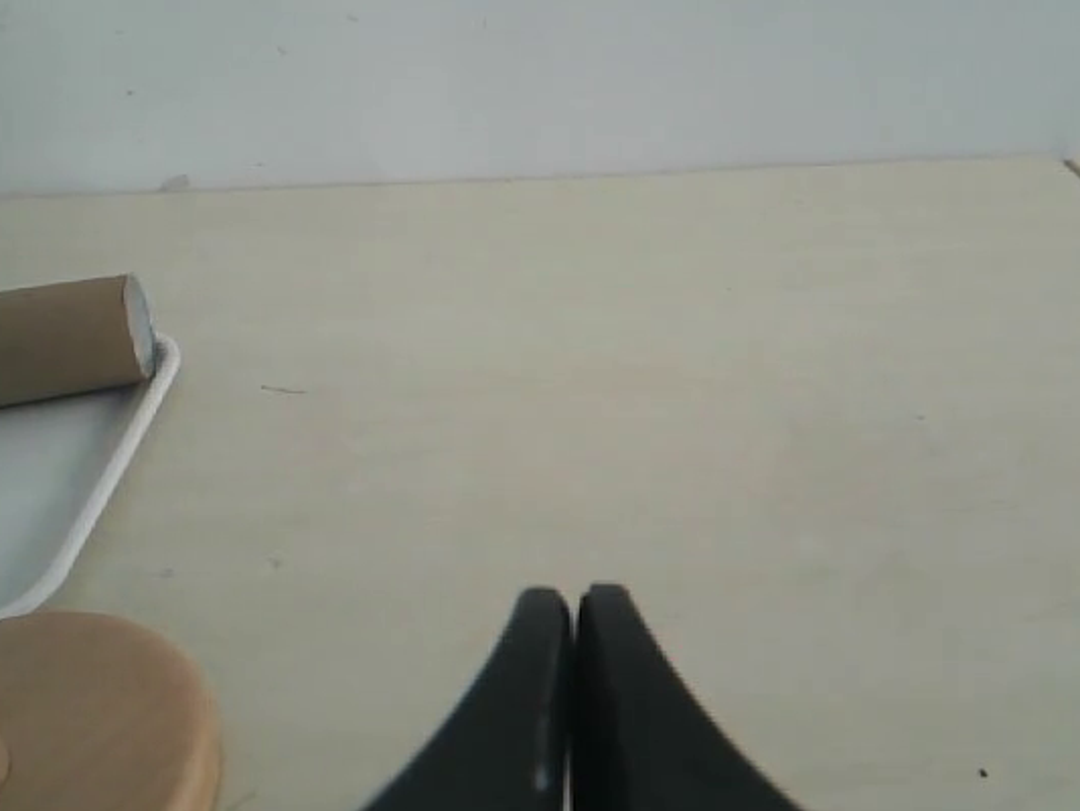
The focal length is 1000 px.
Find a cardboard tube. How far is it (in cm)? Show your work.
Location: (69, 337)
Opposite edges: (33, 289), (48, 395)
Apparent size = √((48 - 33)² + (395 - 289)²) = 107 px
Actual size ≈ 4.7 cm
Depth = focal length · actual size / apparent size = 1000 · 4.7 / 107 = 43.9 cm
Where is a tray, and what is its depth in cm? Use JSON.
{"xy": [29, 473], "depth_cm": 41.6}
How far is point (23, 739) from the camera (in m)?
0.287
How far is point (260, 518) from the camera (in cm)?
39.0
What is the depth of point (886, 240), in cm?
57.6
